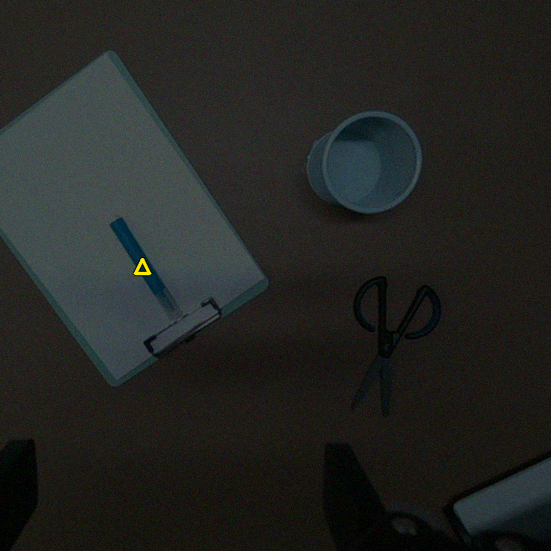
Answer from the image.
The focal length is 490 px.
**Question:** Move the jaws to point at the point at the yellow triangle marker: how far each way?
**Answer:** 6.7 cm left, then 2.8 cm up.

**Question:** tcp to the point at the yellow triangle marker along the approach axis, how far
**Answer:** 37.8 cm.

